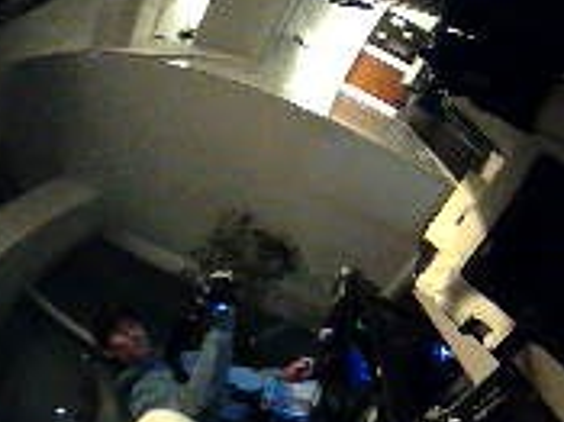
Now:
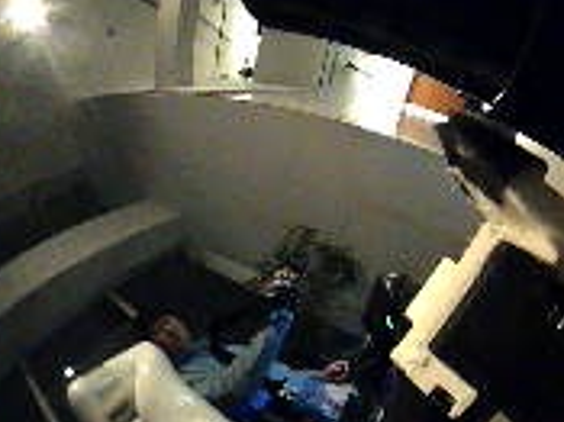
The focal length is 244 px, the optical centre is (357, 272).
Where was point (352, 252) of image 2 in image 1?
[290, 239]
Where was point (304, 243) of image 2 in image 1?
[240, 228]
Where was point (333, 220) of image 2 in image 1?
[270, 204]
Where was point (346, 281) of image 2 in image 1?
[284, 269]
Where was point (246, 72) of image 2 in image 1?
[186, 34]
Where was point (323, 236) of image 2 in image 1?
[260, 221]
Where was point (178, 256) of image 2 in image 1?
[97, 242]
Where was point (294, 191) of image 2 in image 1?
[234, 173]
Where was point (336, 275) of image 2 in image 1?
[274, 262]
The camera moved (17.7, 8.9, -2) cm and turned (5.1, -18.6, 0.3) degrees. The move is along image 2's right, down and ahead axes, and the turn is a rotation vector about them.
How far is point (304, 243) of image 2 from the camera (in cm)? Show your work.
Same point in image 1: (240, 228)
Lens distortion: too large to triangulate
Depth by eye ≈ 212.3 cm
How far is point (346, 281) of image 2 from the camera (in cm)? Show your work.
Same point in image 1: (284, 269)
Lens distortion: small
Without the rotation = (284, 269) rotated by (-5.1, 18.6, -0.3) degrees = (365, 291)
Shift in x = 365 - 346 = 19 px
Pixels from centre = 365 - 357 = 8 px
Depth = (focal length * move right - pixels from centre * move ahead) / shift = (244 * 17.7 - 8 * (-2)) / 19 = (4318.8 - (-16)) / 19 = 4334.8 / 19 = 228.1 cm
